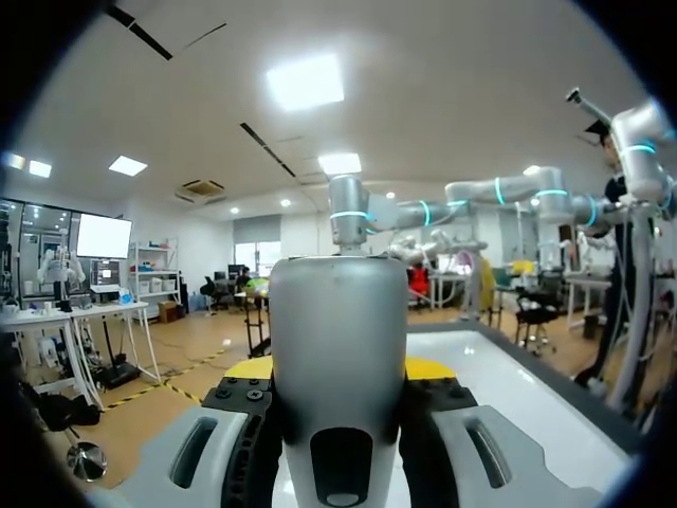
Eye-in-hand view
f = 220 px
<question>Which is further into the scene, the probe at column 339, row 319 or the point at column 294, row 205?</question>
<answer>the point at column 294, row 205</answer>
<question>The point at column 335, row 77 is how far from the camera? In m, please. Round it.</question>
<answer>approximately 1.39 m</answer>
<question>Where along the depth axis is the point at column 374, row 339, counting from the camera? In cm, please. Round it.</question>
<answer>approximately 7 cm</answer>
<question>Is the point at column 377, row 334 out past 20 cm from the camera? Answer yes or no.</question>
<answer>no</answer>
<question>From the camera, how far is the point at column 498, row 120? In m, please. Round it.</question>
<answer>approximately 1.76 m</answer>
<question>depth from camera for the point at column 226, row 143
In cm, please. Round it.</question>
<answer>approximately 228 cm</answer>
